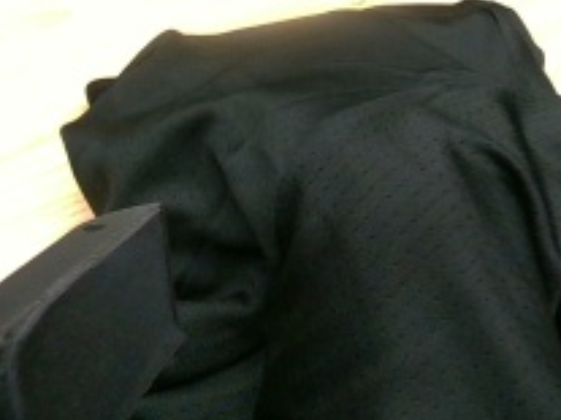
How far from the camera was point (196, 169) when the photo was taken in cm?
14.4

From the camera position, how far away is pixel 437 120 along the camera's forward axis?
0.125 m

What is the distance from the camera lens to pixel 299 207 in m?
0.122

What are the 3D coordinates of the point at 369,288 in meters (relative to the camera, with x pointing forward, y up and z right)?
(0.110, -0.015, 0.017)

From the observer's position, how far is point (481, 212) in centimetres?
11.6

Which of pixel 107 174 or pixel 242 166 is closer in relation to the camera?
pixel 242 166

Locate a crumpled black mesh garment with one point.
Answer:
(410, 277)

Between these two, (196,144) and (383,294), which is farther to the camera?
(196,144)

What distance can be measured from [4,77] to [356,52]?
14.4 cm

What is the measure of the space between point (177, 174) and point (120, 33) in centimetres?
13.1

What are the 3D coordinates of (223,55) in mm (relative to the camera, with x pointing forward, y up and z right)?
(168, 43, -15)

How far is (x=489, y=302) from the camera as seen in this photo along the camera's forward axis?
0.351 ft

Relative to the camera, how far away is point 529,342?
0.105m

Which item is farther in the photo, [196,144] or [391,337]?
[196,144]

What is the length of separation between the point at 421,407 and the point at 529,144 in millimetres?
70

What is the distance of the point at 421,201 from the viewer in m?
0.115

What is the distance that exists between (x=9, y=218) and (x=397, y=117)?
0.133 metres

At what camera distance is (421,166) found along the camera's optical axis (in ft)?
0.389
